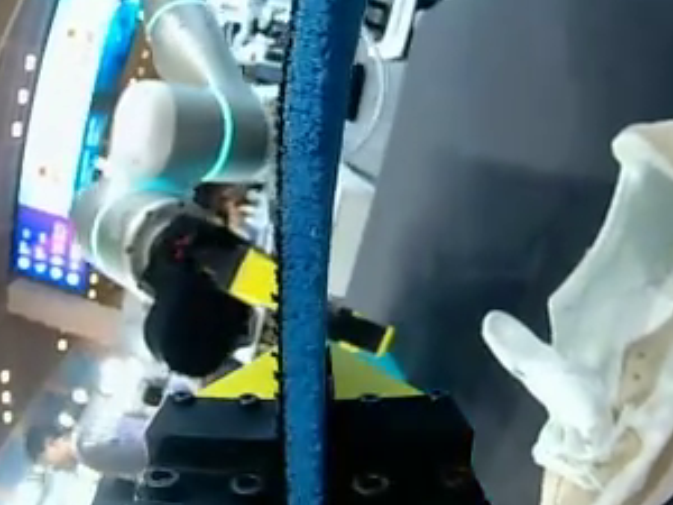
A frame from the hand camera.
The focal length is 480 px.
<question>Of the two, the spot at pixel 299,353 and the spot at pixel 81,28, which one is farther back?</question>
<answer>the spot at pixel 81,28</answer>
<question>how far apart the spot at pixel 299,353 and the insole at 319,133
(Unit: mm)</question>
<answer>31 millimeters</answer>
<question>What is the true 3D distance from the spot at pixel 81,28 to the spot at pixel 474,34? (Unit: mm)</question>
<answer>6680 millimeters</answer>
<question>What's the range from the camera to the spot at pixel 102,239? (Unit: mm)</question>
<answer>396 millimeters</answer>
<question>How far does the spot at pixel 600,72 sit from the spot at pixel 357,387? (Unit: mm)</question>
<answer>429 millimeters</answer>
